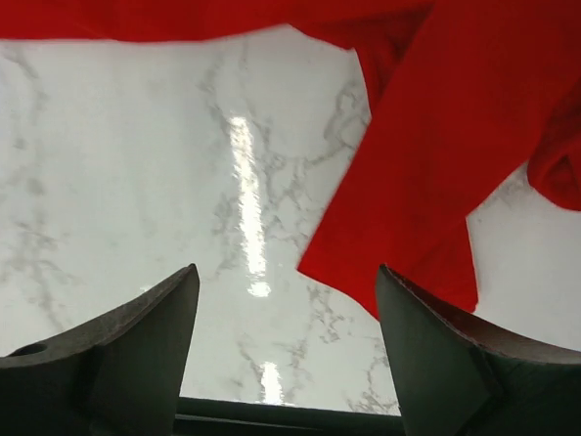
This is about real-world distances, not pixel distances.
Between the spot at <285, 300> and the spot at <343, 320>, the distance is 40 mm.
From where the picture was taken, the spot at <402, 122> is about 193 mm away.
The z-distance from the camera to the spot at <275, 187> is 229 mm.
Given the spot at <495, 262> and the spot at <285, 300>, the farther one from the lens is the spot at <285, 300>.
The distance between the lens and the spot at <484, 346> is 74 mm.
The spot at <115, 75> appears at a camera distance of 230 mm.
The spot at <343, 320> appears at a camera distance of 245 mm.
